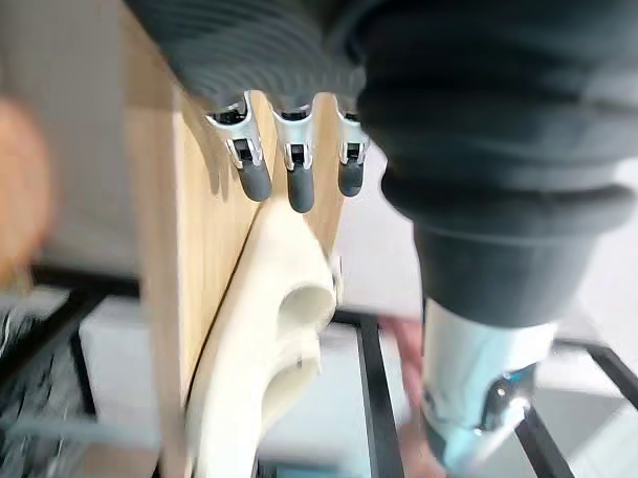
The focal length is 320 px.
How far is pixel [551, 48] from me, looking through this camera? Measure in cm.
~4cm
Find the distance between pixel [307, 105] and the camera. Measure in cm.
~9cm
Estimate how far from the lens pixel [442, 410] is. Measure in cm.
~8cm
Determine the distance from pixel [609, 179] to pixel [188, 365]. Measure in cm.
~14cm
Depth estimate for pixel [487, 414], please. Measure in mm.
~71mm
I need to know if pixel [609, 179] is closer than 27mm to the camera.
No
